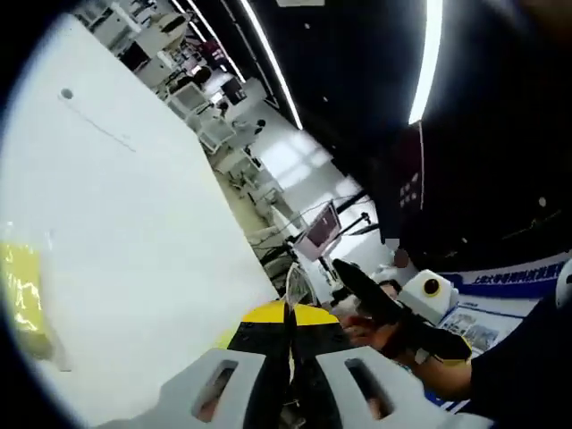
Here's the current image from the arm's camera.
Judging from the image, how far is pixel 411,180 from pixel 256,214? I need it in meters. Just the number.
4.34
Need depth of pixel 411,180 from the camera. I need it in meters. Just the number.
0.75
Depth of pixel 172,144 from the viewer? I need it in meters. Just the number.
0.54
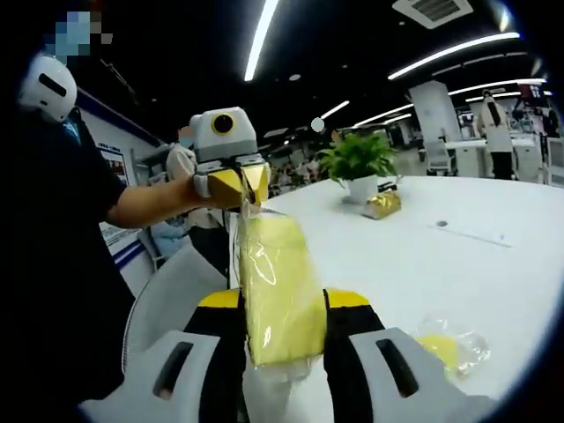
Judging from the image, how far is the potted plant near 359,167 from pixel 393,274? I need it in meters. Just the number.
0.53
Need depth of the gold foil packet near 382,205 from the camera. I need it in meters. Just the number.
0.60
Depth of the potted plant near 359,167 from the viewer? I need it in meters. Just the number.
0.74
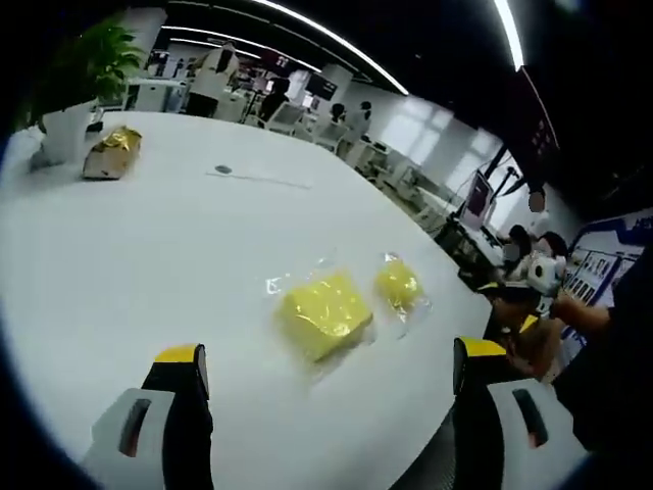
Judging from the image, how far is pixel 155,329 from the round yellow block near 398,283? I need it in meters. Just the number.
0.33
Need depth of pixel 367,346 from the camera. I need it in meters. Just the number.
0.25
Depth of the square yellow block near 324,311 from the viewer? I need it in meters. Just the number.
0.21
